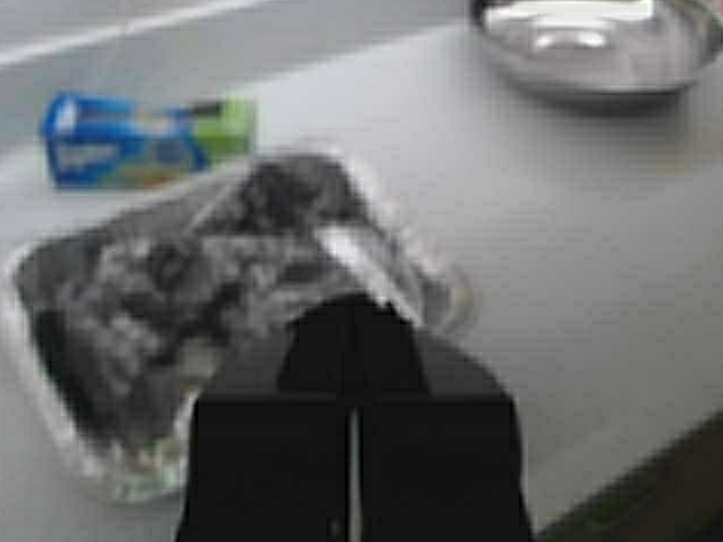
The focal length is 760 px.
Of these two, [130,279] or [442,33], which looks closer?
[130,279]

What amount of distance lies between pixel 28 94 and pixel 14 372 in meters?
0.288

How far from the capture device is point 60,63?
28.18 inches

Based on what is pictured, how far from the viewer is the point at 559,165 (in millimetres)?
712

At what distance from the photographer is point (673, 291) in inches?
23.84

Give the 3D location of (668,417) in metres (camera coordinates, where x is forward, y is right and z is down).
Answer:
(0.529, 0.215, 0.103)

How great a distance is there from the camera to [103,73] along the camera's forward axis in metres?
0.748

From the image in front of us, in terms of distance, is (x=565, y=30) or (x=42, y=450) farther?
(x=565, y=30)

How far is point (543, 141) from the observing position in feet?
2.416

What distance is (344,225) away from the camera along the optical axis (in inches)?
25.90

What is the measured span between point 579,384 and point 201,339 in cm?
27.8

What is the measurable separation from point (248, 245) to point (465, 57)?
14.09 inches

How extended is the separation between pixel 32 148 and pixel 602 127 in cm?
55.3

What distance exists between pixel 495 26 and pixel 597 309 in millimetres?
416

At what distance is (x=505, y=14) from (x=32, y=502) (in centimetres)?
70.4

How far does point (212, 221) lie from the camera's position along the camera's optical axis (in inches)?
25.52

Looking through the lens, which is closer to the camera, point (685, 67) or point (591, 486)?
point (591, 486)

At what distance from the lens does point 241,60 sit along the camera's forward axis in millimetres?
829

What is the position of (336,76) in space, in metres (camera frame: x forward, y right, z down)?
(0.821, -0.027, -0.209)

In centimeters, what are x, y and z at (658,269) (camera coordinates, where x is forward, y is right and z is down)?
(62.1, 24.3, -0.1)

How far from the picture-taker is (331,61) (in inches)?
33.06
